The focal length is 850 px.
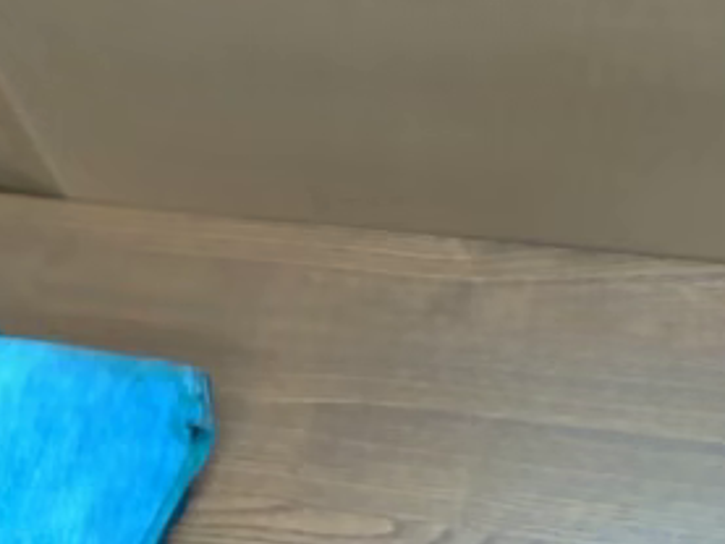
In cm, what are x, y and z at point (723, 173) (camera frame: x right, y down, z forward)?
(27.0, -7.3, 62.4)

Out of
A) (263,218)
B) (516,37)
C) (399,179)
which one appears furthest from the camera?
(263,218)

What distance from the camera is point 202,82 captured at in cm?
64.1

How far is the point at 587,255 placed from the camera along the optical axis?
2.386 ft

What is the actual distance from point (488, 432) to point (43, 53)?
444 mm

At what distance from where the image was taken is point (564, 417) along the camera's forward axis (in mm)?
645

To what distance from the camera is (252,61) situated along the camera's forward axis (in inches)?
24.15

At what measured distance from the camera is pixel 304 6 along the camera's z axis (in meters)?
0.56

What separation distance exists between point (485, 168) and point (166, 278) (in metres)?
0.29

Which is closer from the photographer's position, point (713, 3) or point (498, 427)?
point (713, 3)

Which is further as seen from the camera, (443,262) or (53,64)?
(443,262)

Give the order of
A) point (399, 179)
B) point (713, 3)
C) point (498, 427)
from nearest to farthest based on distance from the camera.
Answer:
1. point (713, 3)
2. point (498, 427)
3. point (399, 179)

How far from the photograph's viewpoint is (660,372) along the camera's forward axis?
65.9cm

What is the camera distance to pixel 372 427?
0.66 metres

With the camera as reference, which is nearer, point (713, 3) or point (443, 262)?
point (713, 3)

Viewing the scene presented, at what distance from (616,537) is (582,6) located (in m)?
0.36

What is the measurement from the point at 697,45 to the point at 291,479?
1.358 feet

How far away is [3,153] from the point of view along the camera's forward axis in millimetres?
779

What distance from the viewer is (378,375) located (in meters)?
0.68

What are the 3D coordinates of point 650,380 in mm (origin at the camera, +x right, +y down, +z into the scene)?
(224, 84, 655)

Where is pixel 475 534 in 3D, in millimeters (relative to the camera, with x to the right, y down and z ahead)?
(80, 185, 602)

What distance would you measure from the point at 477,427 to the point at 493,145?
0.21m

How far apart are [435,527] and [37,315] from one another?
0.39 meters
